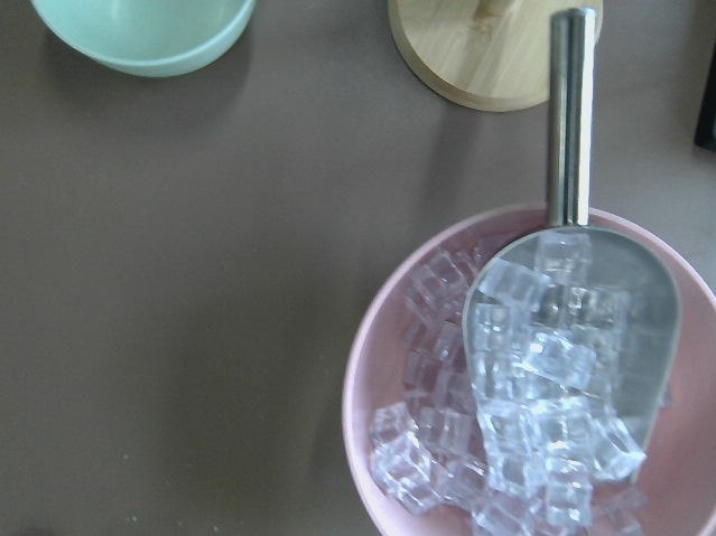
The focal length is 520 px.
- Give me the depth of the point at column 65, row 334. Round it. Say it as you would aloud.
- Thirty-three centimetres
- How far is the point at column 570, row 433 from the point at column 443, row 377? Round it. Say it as you would aloud.
- Eight centimetres
- How far off is the point at column 583, row 115 from the point at column 316, row 174? Round it. Say it as you would aloud.
- Eighteen centimetres
- Estimate depth: the point at column 443, row 377. Round it. Say it as you would aloud.
- Thirty centimetres
- What's the z-distance of the point at column 583, row 115 from the camera? Round it. Say it as you would aloud.
- Twenty-two centimetres
- Is the gap between the camera and the point at column 570, row 433 smaller than 40 centimetres?
- Yes
